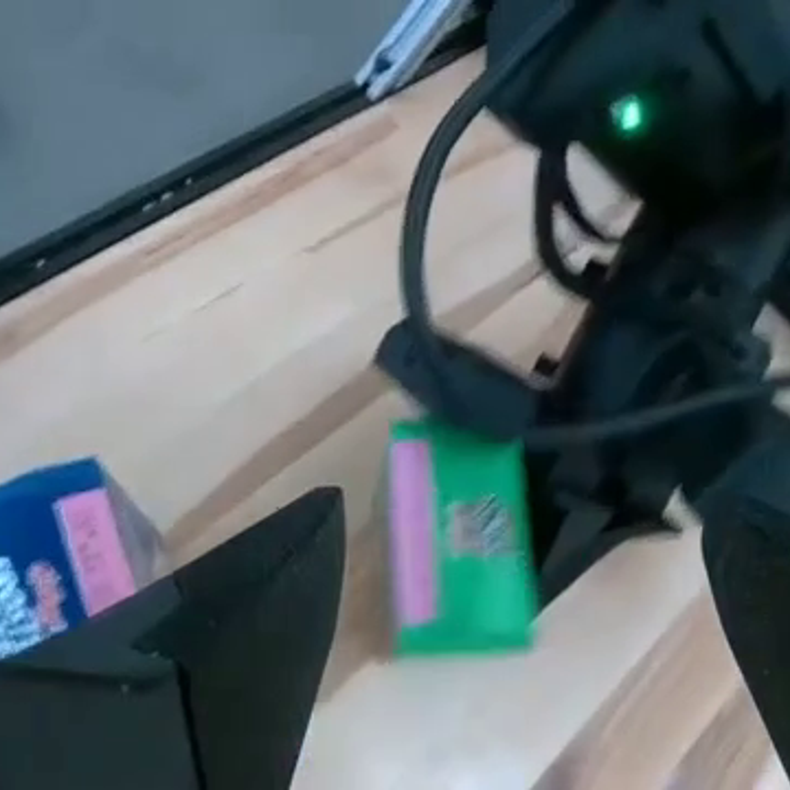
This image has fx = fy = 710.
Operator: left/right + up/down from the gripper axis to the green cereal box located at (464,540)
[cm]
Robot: left by 0.9 centimeters and down by 5.3 centimeters
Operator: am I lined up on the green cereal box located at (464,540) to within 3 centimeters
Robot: no
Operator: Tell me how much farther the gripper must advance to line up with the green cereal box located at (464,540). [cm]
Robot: 7.9 centimeters
